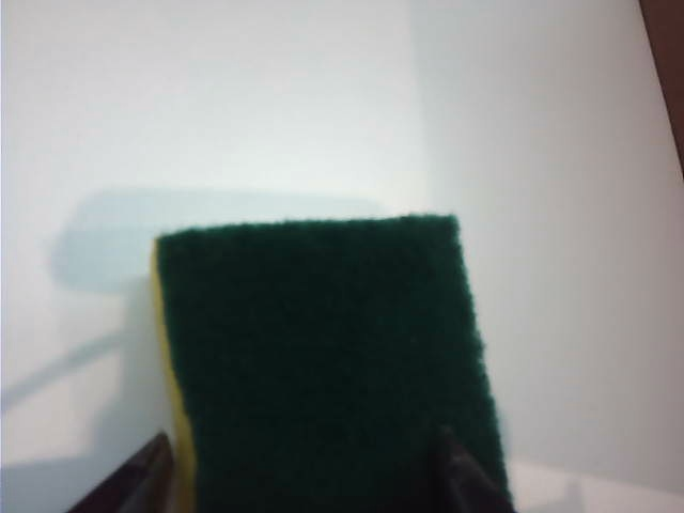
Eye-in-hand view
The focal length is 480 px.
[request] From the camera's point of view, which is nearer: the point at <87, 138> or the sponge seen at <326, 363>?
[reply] The sponge seen at <326, 363>
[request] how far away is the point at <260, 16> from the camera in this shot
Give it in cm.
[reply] Approx. 14.6 cm
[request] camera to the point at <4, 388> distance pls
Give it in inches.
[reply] Approx. 4.0 in
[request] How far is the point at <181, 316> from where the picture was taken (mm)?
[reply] Approx. 88 mm
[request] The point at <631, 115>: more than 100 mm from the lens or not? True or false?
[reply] True
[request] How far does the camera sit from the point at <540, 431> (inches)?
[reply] Approx. 5.8 in
